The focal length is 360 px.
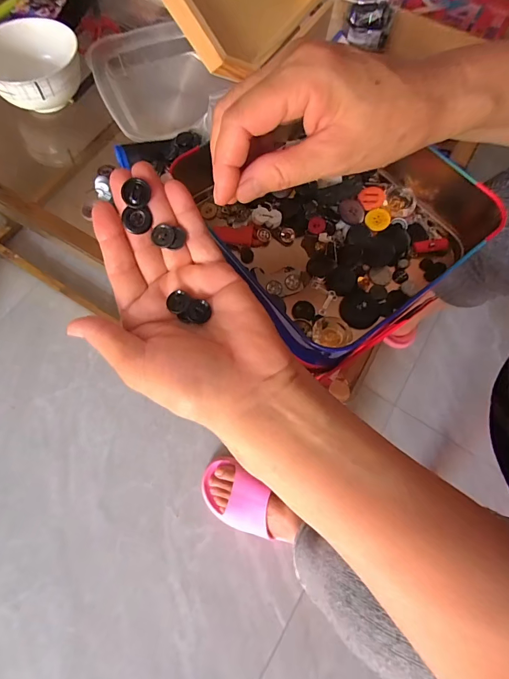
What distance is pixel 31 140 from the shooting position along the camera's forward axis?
0.484 meters

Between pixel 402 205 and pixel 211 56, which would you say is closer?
pixel 402 205

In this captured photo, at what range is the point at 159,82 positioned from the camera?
1.660 feet

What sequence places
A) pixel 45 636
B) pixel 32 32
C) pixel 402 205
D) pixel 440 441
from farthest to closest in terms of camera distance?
pixel 440 441, pixel 45 636, pixel 32 32, pixel 402 205

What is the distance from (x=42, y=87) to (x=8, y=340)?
54.5 cm

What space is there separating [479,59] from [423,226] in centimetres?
14.0

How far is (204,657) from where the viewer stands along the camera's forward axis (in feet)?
2.062

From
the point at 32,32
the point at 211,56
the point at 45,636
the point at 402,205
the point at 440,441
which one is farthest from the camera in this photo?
the point at 440,441

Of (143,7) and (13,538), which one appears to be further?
(13,538)

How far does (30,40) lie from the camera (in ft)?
1.428

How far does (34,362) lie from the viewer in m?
0.756

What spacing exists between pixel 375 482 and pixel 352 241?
192mm

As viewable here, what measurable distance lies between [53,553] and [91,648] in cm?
15.9

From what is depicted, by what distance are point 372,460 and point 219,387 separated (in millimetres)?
87

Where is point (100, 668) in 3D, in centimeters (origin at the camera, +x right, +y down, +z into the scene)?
(-25.1, 52.6, 60.9)

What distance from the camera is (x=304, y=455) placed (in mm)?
188

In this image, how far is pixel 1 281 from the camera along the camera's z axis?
817 mm

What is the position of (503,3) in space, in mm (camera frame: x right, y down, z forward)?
(408, -555, 593)

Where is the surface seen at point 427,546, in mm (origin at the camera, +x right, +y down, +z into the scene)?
(81, 97, 186)

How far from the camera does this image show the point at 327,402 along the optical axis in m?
0.199

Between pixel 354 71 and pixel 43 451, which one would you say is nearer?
pixel 354 71

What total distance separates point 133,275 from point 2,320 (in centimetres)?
74.1

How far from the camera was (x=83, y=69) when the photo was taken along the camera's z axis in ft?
1.494
